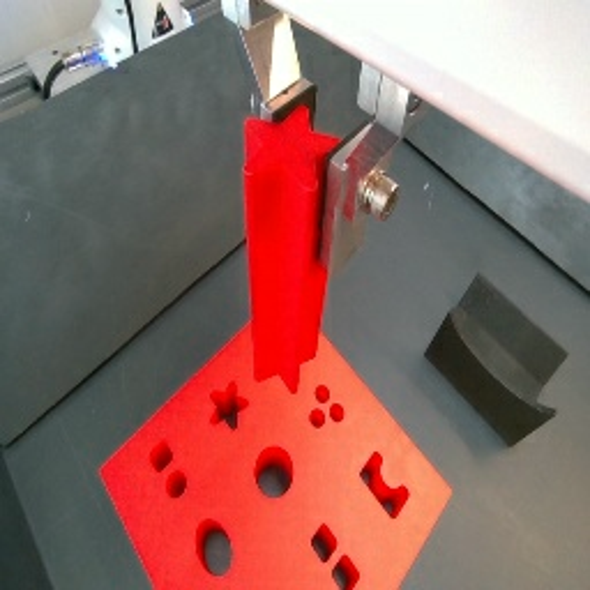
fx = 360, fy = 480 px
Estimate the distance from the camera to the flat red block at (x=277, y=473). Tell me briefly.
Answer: Its depth is about 37.1 cm.
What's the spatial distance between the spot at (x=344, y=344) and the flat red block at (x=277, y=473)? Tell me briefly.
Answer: Roughly 14.3 cm.
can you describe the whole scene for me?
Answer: a metal gripper is holding a tall red star-shaped piece upright over a flat red board with holes of different shapes cut into it. off to the right, a black block with a curved scoop in one side sits on the dark grey surface. dark grey panels stand around the work area, with some white equipment and a cable in the top left.
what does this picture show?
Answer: a robot gripper holding a long red star-shaped peg above a red board with shaped holes, with a black curved block lying nearby.
